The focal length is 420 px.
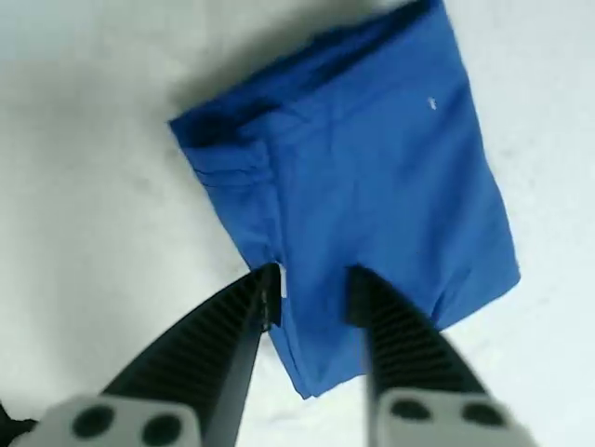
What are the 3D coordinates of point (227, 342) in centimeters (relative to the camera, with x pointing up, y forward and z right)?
(-2.8, 9.9, -1.9)

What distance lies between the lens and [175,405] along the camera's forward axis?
76mm

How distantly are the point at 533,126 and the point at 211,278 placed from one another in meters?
0.20

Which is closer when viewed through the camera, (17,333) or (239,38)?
(239,38)

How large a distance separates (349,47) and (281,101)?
0.133 ft

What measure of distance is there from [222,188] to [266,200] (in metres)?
0.02

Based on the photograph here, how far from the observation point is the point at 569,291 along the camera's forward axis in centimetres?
26.6

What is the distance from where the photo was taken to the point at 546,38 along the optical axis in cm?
21.4

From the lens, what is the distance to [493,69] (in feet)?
0.71

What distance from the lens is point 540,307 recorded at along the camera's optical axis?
268mm

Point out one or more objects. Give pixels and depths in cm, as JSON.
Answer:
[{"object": "folded blue shirt", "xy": [372, 185], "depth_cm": 22.1}]

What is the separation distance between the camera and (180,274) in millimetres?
237

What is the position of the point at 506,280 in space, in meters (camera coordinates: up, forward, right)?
(-0.034, 0.252, 0.119)

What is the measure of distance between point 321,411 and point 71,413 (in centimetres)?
23.1

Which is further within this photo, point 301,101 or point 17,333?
point 17,333

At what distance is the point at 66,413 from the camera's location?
2.80 inches

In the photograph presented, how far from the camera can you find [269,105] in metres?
0.20
